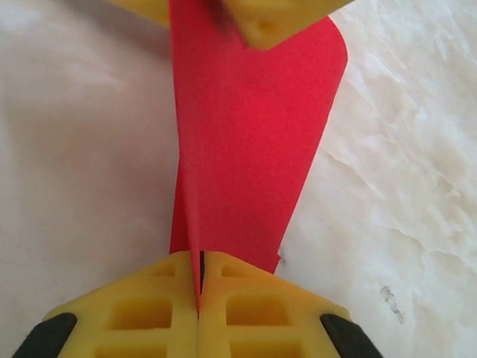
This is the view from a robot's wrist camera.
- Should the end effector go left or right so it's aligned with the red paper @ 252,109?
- Right!
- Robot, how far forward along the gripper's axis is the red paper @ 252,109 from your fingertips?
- Around 1.9 in to go.
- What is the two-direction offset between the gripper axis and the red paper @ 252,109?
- Move the gripper 0.7 in to the right and 0.9 in up.
